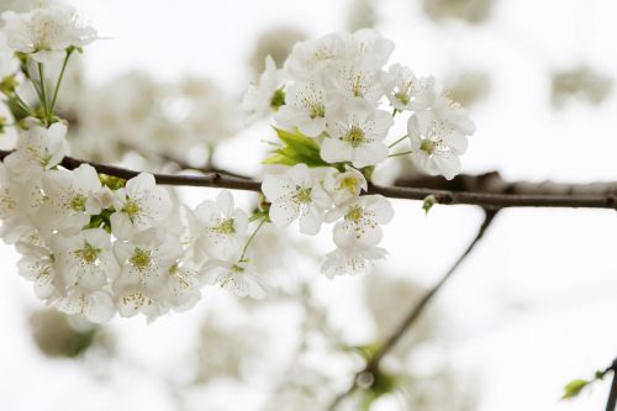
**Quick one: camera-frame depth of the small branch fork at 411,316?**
The small branch fork at 411,316 lies at roughly 54 cm from the camera.

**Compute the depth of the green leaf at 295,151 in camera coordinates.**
From the viewpoint of this photo, the green leaf at 295,151 is 45 cm away.

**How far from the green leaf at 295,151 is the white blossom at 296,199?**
The green leaf at 295,151 lies at a distance from the white blossom at 296,199 of about 4 cm.

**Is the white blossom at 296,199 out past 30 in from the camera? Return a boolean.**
false

